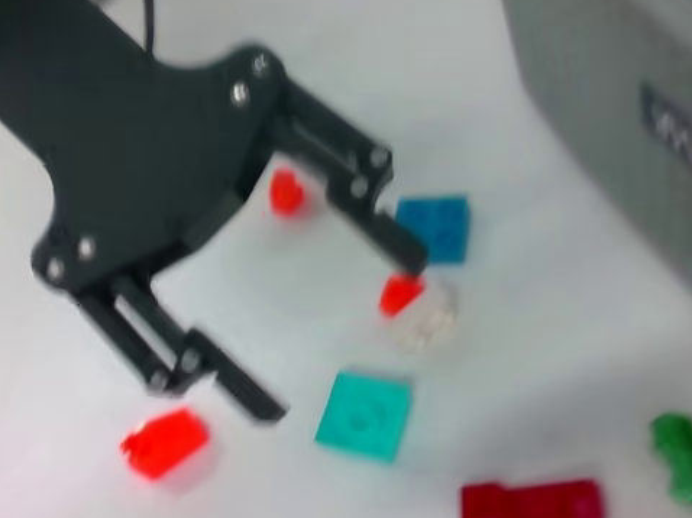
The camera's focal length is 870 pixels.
What's the spatial distance between point 682,420 and point 100,99?
1. 22cm
2. 5cm
3. 2cm
4. 10cm
1. 22cm

Need depth of point 319,486 from the camera.
1. 24cm
2. 35cm
2. 35cm

is point 120,431 nearer to camera compared to point 226,116
1. Yes
2. No
2. No

